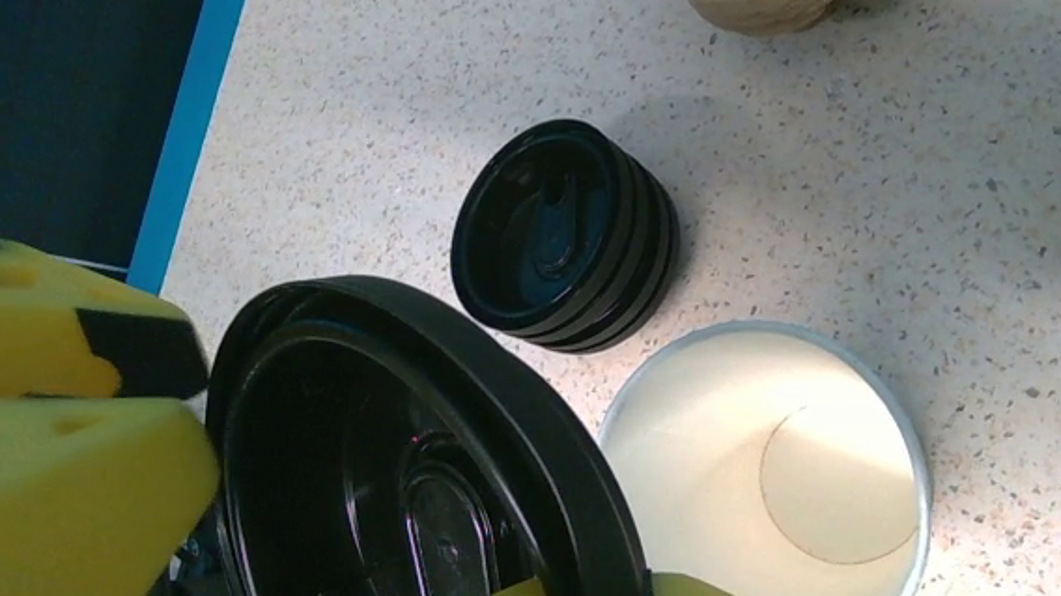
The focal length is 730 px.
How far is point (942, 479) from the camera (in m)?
0.257
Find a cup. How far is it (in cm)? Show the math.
Position in the image: (563, 255)
Endpoints: (477, 179), (652, 313)
Size in pixels = √((652 − 477)² + (313 − 179)²) = 220 px
Physical size ≈ 9.7 cm
Depth = focal length × physical size / size in pixels = 730 × 9.7 / 220 = 32.2 cm
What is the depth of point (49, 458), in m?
0.079
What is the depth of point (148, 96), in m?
0.575
